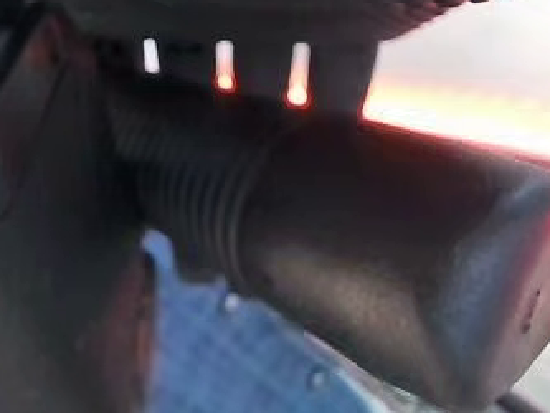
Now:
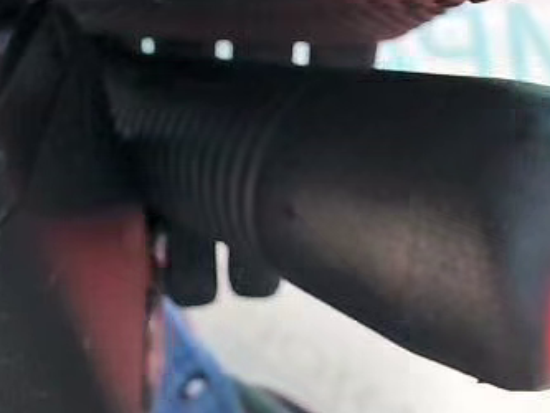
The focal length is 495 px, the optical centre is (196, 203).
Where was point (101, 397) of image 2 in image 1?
on the gripper
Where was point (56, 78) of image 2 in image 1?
on the gripper
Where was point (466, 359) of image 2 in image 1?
on the gripper
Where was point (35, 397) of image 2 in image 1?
on the gripper
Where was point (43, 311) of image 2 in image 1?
on the gripper
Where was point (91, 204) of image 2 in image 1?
on the gripper
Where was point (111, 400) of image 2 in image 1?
on the gripper
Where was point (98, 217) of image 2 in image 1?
on the gripper
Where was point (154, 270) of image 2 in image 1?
on the gripper
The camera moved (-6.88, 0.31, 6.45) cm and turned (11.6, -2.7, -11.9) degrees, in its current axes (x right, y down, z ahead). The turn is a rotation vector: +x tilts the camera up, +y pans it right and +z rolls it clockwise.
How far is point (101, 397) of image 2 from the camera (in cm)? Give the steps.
In image 1: it moves with the camera, so can't triangulate
Depth by eye ≈ 7.9 cm
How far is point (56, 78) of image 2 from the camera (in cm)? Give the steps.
In image 1: it moves with the camera, so can't triangulate
Depth by eye ≈ 6.4 cm
